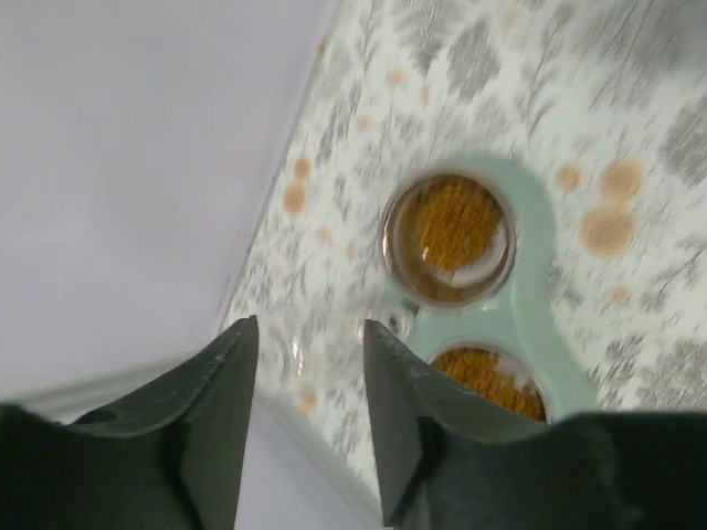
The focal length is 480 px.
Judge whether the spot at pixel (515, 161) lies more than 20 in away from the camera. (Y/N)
N
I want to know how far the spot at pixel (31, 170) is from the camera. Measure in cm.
Roughly 41.7 cm from the viewpoint.
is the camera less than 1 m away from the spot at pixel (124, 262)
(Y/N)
Y
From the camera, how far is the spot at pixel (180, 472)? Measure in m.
It's about 0.063 m away.
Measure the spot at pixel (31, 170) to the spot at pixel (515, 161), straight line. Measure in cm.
About 44.5 cm apart.
